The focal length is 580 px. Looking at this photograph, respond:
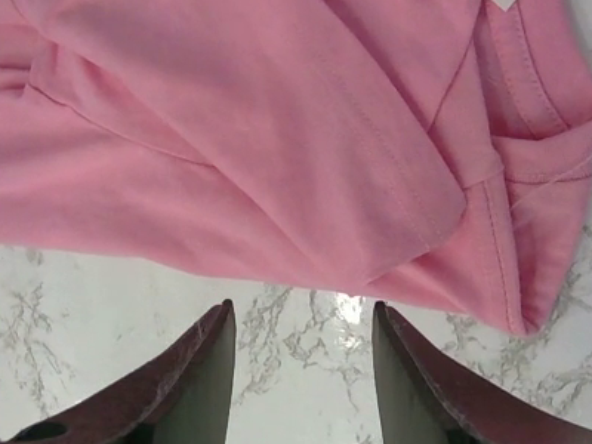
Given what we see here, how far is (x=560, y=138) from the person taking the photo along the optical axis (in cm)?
18.7

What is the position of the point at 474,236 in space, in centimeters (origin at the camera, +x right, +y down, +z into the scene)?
(6.5, 0.5, 20.7)

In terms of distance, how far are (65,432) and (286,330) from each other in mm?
198

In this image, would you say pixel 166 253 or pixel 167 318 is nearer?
pixel 166 253

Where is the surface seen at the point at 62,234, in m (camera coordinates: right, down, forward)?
(-0.122, 0.007, 0.304)

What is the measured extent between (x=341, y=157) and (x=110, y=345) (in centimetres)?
18.3

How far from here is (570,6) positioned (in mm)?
188

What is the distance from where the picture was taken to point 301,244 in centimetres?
22.8

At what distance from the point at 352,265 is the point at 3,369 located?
10.46 inches

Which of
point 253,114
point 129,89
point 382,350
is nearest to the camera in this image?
point 382,350

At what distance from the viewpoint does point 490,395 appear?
0.285 ft

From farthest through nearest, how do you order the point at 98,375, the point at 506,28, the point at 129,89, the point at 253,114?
the point at 98,375 → the point at 129,89 → the point at 253,114 → the point at 506,28

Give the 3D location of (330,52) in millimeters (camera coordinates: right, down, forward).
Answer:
(13, -61, 210)

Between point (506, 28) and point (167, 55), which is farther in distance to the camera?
point (167, 55)

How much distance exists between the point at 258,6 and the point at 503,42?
9.0 centimetres

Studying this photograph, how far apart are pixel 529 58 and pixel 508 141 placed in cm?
2.8

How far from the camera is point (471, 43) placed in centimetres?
19.7

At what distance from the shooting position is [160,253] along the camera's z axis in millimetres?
271

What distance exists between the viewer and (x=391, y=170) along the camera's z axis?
0.205 metres

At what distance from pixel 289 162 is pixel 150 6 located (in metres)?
0.086

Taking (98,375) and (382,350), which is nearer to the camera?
(382,350)

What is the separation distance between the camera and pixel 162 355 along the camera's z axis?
0.356 feet

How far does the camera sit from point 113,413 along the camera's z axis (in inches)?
3.18
